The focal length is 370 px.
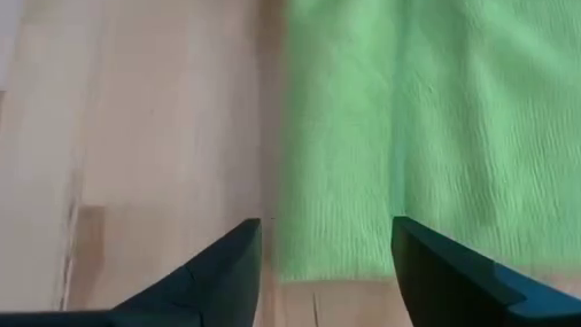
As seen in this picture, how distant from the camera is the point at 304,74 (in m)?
0.176

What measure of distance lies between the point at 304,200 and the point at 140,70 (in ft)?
0.332

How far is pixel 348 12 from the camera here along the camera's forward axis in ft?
0.601

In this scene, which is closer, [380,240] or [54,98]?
[380,240]

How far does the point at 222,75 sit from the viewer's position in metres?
0.178

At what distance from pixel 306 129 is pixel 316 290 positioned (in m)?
0.070

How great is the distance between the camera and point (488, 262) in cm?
7.5

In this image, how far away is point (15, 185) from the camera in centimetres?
16.8

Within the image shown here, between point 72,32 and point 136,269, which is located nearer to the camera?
point 136,269

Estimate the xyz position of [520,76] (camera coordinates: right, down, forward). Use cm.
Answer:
(10.7, -4.1, 17.2)

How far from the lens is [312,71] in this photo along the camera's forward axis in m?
0.176

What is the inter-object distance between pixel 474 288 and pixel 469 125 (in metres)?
0.120

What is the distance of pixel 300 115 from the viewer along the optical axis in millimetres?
171

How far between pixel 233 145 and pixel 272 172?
0.022m

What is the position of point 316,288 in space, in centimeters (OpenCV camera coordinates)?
(1.1, 5.2, 15.3)

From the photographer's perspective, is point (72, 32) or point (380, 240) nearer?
point (380, 240)

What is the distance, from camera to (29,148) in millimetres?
172

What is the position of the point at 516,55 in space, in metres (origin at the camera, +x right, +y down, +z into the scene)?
(0.107, -0.051, 0.175)

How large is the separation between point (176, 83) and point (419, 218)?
127mm

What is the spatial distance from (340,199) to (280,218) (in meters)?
0.027

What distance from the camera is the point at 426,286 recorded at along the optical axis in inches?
3.27
